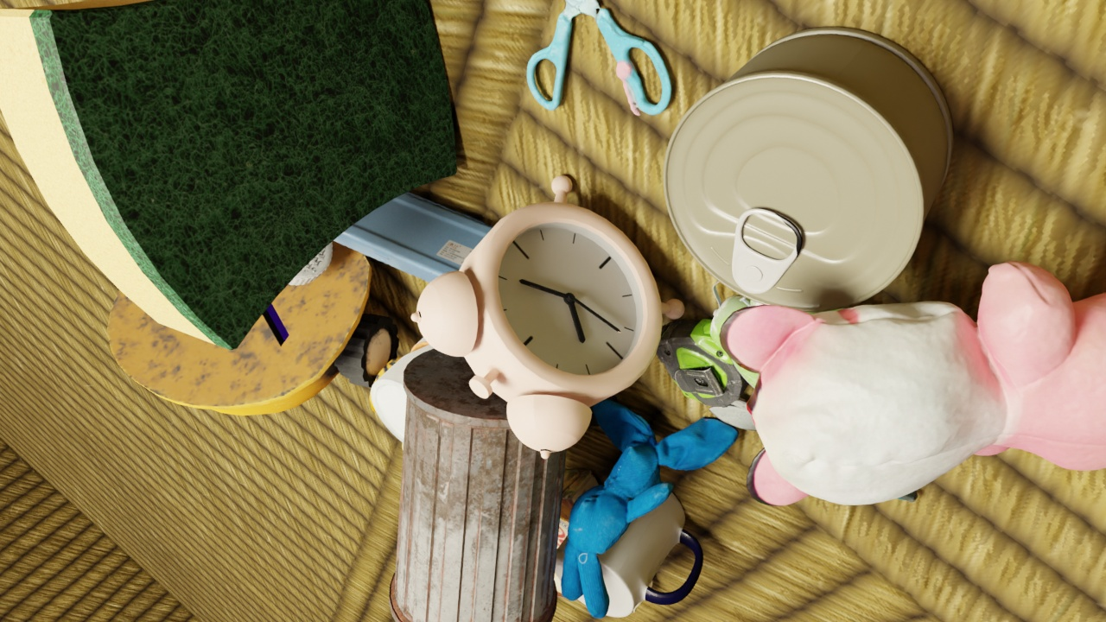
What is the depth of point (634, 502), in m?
0.56
